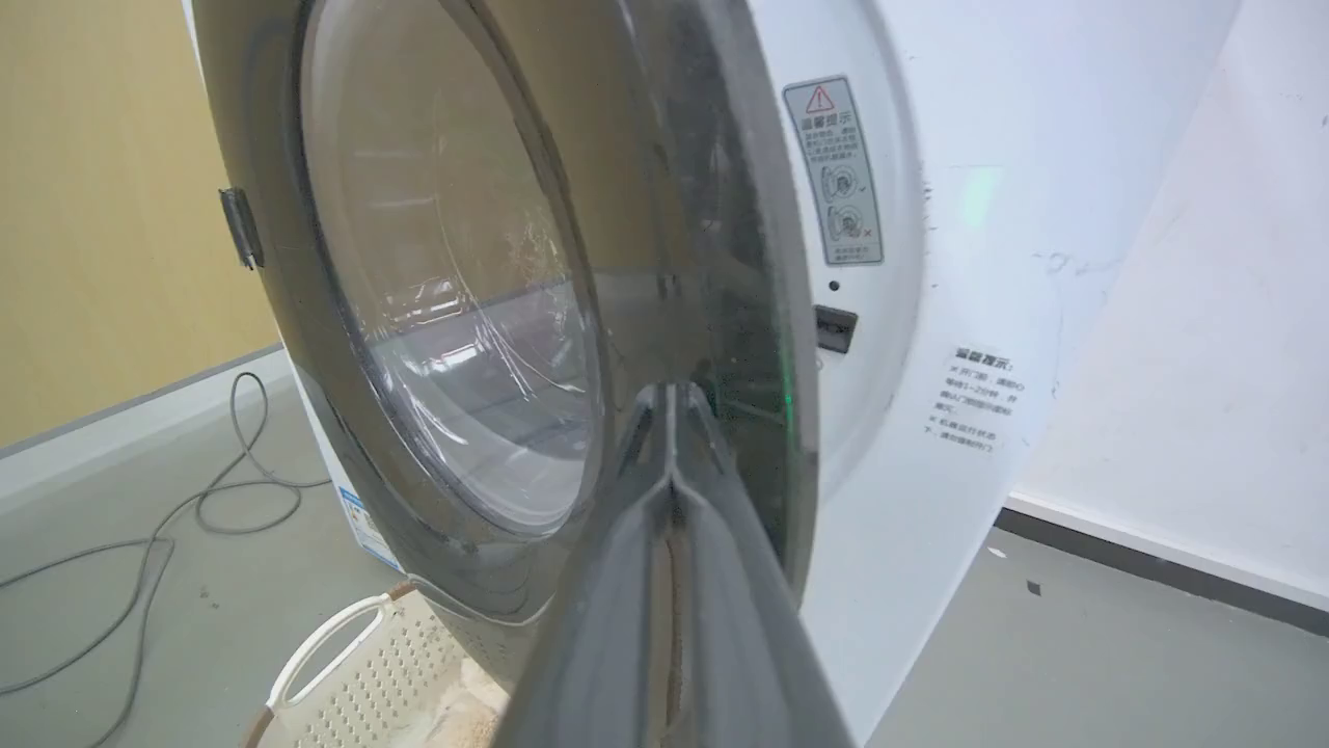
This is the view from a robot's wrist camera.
Side to side, the width of the warning sticker at pixel (834, 170) is about 2.5 cm.
The estimated length of the warning sticker at pixel (834, 170) is 8.2 cm.
Measured from the camera, the warning sticker at pixel (834, 170) is 22.3 cm away.
